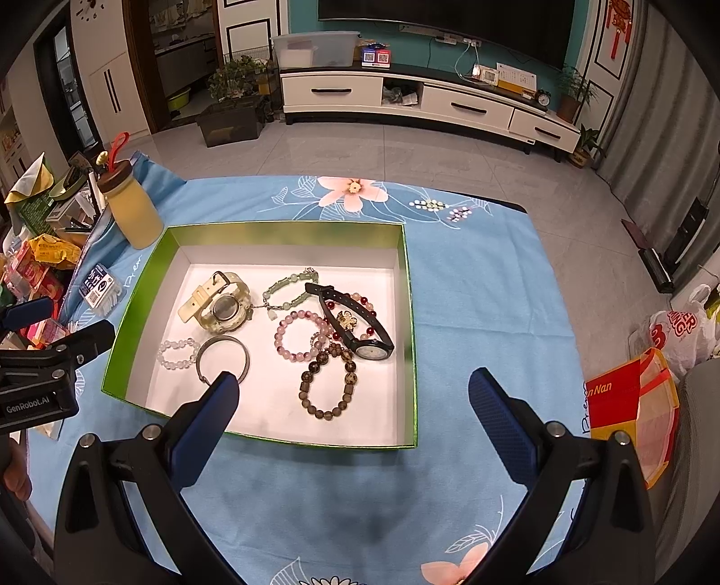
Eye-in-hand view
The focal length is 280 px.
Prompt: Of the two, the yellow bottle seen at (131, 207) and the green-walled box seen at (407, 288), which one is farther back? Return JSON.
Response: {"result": "yellow bottle"}

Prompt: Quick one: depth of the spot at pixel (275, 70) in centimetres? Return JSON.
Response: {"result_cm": 127.9}

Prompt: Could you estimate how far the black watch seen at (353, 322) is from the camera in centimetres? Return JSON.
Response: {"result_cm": 27.9}

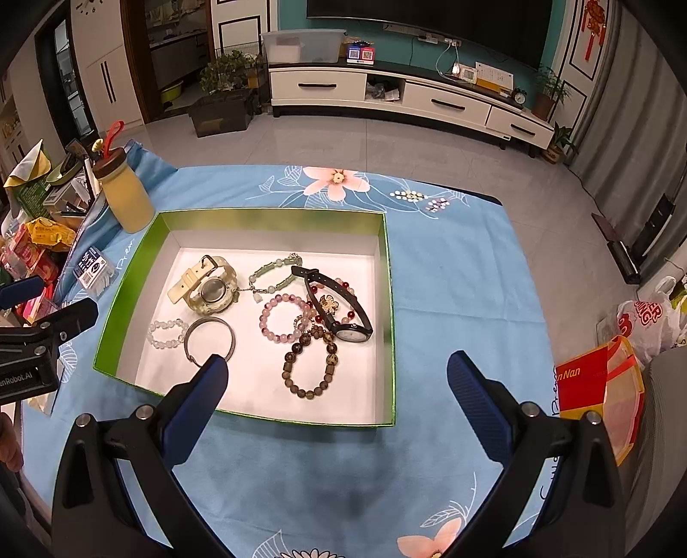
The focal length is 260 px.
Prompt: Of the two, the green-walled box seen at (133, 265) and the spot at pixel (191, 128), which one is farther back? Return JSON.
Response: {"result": "spot at pixel (191, 128)"}

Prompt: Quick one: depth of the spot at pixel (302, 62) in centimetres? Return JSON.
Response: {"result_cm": 118.4}

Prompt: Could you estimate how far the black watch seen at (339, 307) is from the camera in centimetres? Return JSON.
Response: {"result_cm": 28.6}

